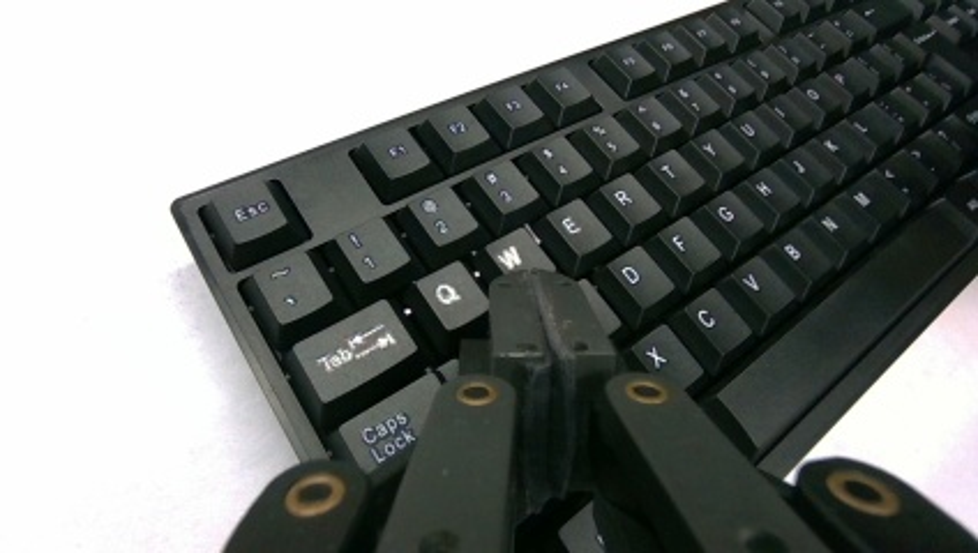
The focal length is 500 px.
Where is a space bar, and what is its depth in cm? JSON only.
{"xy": [785, 379], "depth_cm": 11.8}
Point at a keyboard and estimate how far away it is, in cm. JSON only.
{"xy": [720, 167], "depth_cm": 14.6}
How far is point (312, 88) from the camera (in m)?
0.164
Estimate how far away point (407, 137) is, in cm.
13.0
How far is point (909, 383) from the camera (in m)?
0.145
